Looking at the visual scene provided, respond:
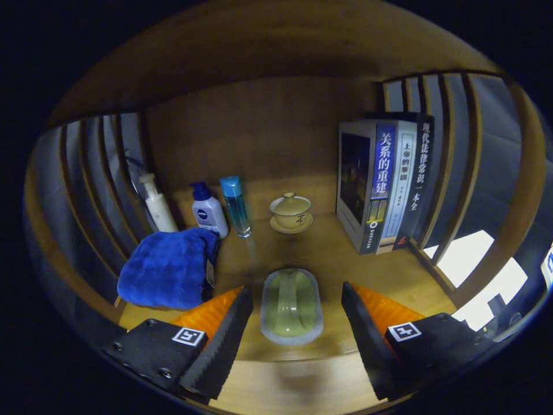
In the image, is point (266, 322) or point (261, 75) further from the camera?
point (261, 75)

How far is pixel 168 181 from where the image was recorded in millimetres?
409

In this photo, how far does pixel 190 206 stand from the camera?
0.45 meters

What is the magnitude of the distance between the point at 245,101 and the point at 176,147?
19.0 cm

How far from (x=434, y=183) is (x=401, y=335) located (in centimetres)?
26.8

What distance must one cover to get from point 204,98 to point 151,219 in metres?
0.32

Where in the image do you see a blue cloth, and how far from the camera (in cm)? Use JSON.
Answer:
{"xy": [167, 268], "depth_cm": 23.9}

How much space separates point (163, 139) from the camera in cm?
35.4

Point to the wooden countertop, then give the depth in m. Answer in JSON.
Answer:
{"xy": [325, 253], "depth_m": 0.324}

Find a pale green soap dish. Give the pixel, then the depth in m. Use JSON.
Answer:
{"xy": [291, 308], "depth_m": 0.172}

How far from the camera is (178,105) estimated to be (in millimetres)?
317

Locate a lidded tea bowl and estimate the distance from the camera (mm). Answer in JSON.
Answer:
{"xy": [291, 212], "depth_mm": 358}

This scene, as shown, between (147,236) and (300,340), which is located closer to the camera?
(300,340)

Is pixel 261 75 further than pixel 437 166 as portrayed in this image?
Yes

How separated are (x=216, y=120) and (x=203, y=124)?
0.03m

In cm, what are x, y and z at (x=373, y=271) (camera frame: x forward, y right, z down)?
(26.4, 15.8, 12.0)

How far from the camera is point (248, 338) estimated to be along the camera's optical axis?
0.598 feet

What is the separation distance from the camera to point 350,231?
35.0 centimetres

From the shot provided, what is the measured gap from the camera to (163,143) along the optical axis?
1.178 ft

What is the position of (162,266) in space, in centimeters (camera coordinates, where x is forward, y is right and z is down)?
(24.3, -18.3, 10.2)

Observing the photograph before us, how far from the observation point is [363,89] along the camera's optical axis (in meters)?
0.30
